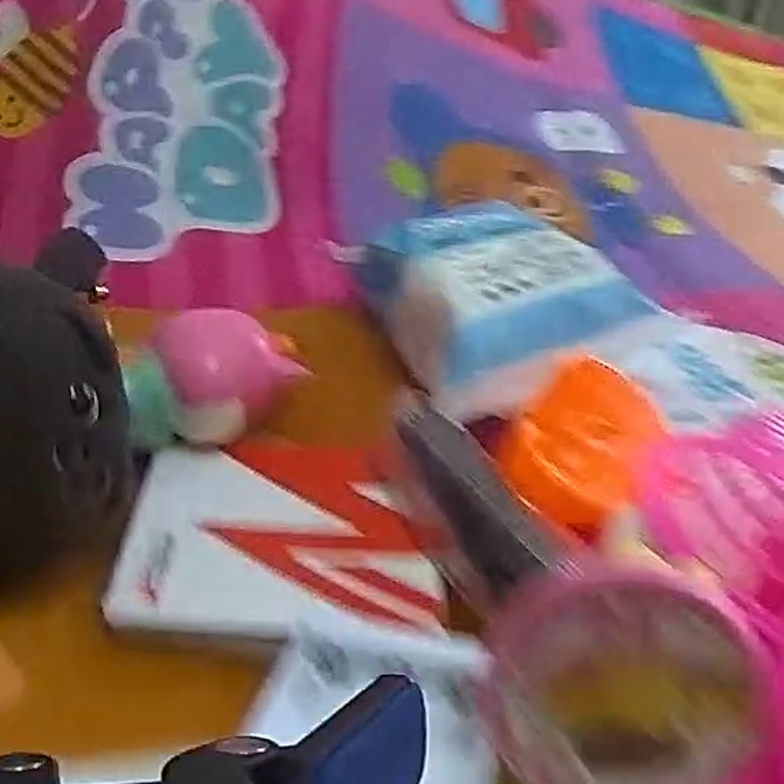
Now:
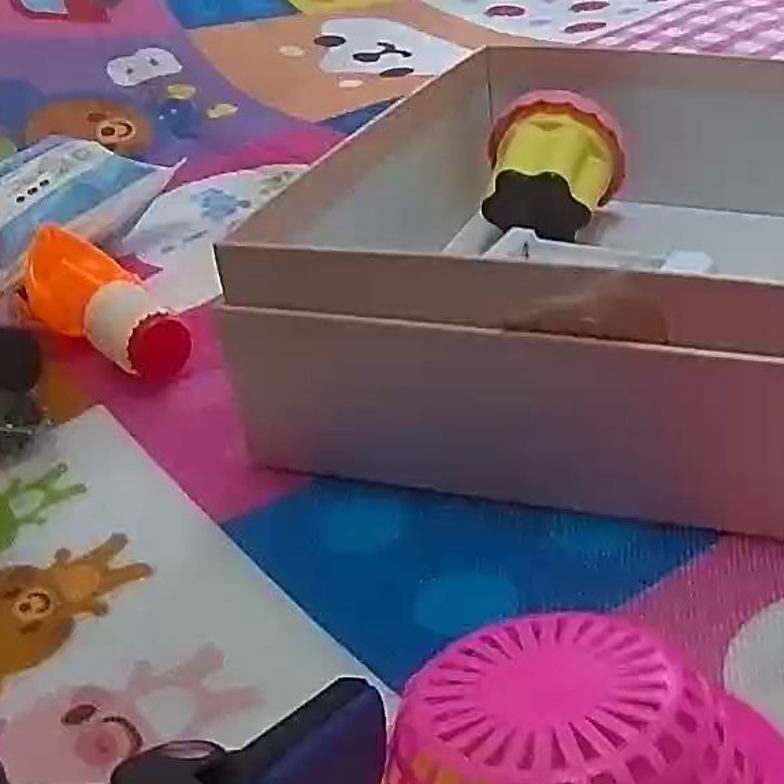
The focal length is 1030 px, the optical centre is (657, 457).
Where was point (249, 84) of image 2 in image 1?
[700, 201]
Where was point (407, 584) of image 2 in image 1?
out of view
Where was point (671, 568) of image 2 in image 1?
out of view
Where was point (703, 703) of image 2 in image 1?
out of view
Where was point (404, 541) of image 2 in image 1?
out of view
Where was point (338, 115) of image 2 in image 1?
out of view
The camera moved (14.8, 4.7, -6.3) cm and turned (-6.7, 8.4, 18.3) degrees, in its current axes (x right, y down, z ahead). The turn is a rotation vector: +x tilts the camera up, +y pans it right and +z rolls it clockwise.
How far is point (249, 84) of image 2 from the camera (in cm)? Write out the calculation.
Match in image 1: (700, 201)
Lens distortion: too large to triangulate
Depth by eye ≈ 58.2 cm
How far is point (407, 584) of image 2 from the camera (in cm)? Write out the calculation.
Match in image 1: out of view, so can't triangulate
Depth by eye ≈ 23.3 cm
